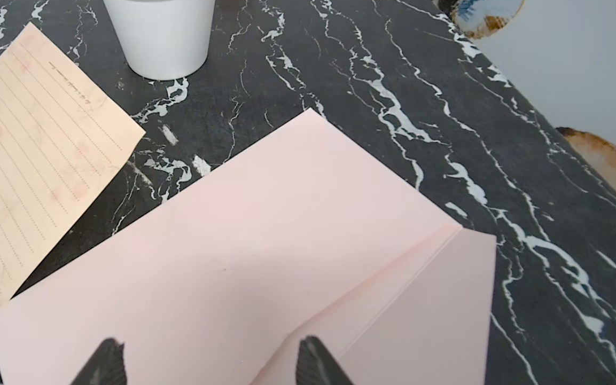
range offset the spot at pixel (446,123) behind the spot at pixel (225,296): 0.102 meters
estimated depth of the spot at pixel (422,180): 0.238 meters
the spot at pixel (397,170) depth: 0.239 meters
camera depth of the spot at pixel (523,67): 0.372 meters
